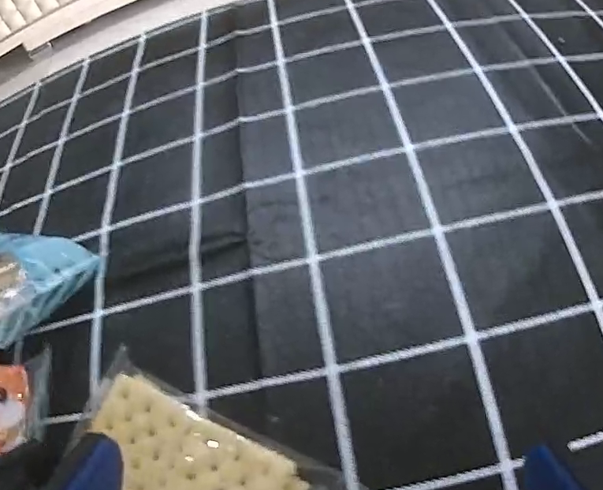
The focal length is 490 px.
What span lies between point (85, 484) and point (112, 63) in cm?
32.8

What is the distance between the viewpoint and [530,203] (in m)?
0.187

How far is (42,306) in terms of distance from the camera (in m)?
0.196

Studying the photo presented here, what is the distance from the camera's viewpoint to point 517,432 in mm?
142

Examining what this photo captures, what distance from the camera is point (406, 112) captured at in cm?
23.0

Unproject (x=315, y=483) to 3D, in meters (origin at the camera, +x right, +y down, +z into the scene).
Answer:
(0.004, 0.080, 0.149)

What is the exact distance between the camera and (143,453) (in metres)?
0.152

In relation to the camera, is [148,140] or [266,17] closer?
[148,140]

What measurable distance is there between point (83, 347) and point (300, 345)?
10.2cm

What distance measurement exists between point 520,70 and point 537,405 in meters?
0.177

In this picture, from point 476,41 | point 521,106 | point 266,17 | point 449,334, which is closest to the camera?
point 449,334

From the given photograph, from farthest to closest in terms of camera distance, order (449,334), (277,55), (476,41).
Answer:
(277,55) → (476,41) → (449,334)

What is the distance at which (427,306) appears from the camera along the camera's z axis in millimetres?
174

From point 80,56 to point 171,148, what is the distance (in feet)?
4.270

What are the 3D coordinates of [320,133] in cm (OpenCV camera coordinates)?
(0.9, -5.5, 23.4)

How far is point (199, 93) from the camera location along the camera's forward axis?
0.913ft

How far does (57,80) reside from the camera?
1.142 feet

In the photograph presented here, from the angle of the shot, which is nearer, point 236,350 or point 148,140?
point 236,350

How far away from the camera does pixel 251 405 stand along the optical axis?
0.557 ft

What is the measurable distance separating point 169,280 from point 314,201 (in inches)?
2.87

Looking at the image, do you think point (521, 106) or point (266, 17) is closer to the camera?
point (521, 106)

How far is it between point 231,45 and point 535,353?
0.850 feet

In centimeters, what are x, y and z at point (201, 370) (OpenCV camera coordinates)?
(-4.0, 4.8, 18.2)
